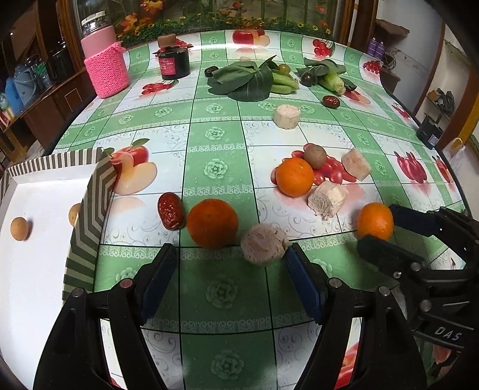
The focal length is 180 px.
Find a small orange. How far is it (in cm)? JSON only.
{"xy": [295, 175], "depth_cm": 12.9}
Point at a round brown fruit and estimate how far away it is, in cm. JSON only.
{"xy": [315, 156], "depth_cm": 14.6}
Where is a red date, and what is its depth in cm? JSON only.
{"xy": [170, 206], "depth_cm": 12.3}
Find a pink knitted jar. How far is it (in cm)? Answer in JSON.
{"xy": [107, 70], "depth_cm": 21.9}
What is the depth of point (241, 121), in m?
0.197
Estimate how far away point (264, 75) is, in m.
0.211
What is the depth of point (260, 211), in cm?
13.8
